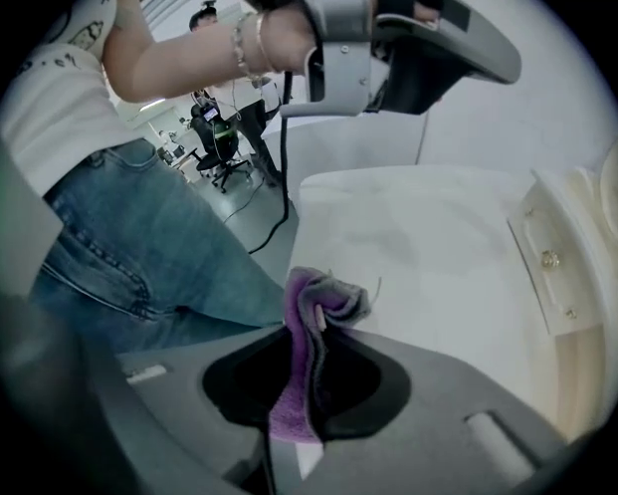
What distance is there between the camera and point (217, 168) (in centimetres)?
207.9

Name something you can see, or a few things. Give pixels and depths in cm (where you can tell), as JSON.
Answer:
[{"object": "cloth", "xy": [323, 301], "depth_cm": 9.8}, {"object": "small knob", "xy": [551, 260]}]

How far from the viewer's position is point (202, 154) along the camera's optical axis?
1.844 m

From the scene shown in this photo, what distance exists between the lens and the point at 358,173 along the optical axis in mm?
215

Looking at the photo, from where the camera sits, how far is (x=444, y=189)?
166mm

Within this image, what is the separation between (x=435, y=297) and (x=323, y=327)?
0.348 feet

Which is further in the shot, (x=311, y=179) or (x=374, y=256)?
(x=311, y=179)

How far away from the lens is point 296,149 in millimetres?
526

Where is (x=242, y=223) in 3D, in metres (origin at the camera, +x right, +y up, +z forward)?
(-0.654, 0.236, 1.399)

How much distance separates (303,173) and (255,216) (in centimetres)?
92.2

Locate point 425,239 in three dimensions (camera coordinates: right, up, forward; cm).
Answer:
(12.6, 0.9, 13.9)

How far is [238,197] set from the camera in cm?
164.8

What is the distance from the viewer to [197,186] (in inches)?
87.08

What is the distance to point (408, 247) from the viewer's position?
13.9cm

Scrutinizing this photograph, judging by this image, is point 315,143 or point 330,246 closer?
point 330,246

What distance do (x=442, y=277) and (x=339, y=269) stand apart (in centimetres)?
10.3

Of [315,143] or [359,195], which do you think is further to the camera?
[315,143]

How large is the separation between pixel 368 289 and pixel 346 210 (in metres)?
0.099
